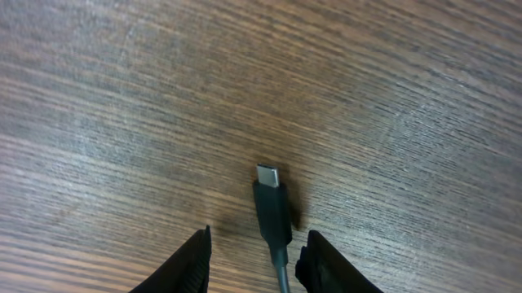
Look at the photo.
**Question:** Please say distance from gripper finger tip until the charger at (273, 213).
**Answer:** 12mm

